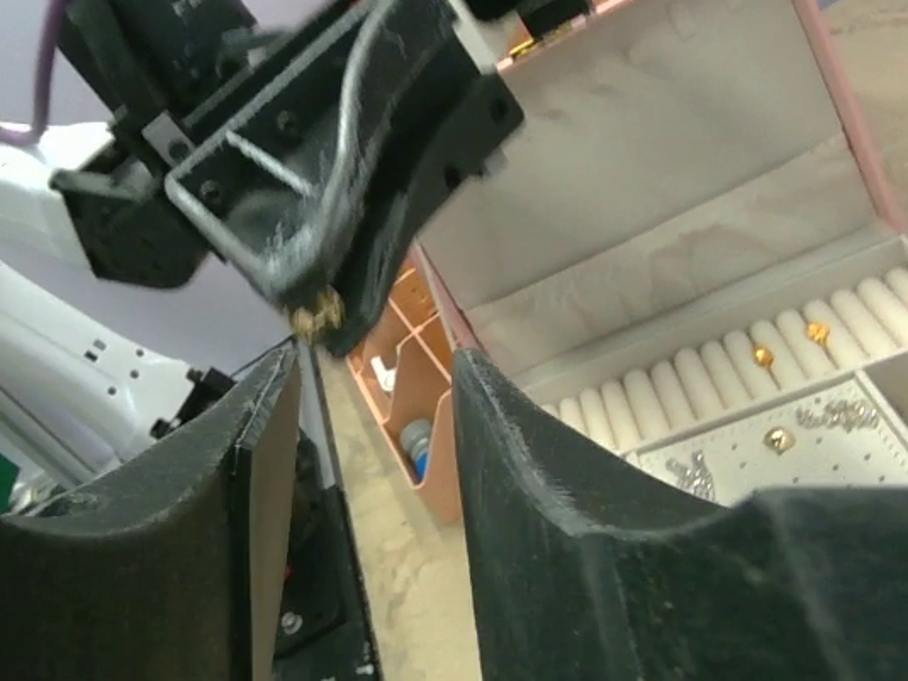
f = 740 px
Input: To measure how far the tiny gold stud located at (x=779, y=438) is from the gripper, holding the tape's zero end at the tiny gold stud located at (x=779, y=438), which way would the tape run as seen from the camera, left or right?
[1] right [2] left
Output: 2
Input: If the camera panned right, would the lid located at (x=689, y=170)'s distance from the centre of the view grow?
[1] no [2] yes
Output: 1
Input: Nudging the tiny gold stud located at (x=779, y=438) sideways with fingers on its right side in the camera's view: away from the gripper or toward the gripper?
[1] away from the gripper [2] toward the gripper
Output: 2
